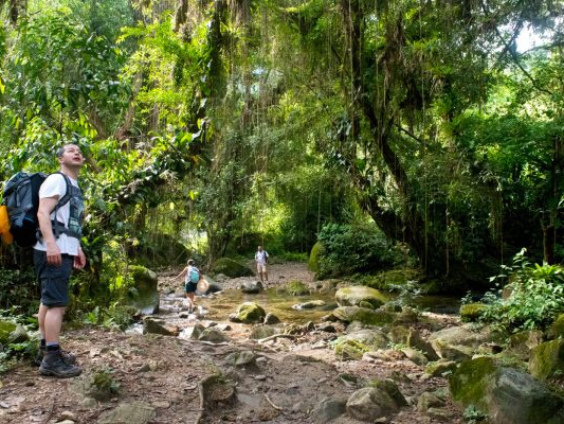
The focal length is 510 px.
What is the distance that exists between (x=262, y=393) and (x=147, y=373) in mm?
966

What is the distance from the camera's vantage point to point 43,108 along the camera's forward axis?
18.8ft

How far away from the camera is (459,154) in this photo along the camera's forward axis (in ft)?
35.3

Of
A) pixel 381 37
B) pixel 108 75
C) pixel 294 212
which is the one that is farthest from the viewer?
pixel 294 212

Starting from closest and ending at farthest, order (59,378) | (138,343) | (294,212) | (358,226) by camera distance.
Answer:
(59,378)
(138,343)
(358,226)
(294,212)

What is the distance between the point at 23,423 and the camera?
3.06m

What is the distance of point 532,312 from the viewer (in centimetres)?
686

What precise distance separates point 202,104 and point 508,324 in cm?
559

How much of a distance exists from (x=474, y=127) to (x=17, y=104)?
8.44 meters

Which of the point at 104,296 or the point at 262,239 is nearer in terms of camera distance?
the point at 104,296

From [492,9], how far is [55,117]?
6.91 metres

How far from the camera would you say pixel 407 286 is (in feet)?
35.6

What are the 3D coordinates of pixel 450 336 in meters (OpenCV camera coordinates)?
(2.53, 1.87, 7.71)

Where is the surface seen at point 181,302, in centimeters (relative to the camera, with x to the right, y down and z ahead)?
(-255, 229, 1298)

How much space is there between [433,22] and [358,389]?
24.2ft

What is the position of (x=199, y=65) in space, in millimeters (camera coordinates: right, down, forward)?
(-1426, -2532, 8847)

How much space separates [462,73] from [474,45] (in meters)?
0.71

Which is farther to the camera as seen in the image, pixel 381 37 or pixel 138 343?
pixel 381 37

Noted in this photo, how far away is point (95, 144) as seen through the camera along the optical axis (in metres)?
6.18

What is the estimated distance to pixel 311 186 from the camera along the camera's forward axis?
645 inches

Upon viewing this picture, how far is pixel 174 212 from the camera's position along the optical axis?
17.9 meters

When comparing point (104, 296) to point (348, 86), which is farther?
point (348, 86)

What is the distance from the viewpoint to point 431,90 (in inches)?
424
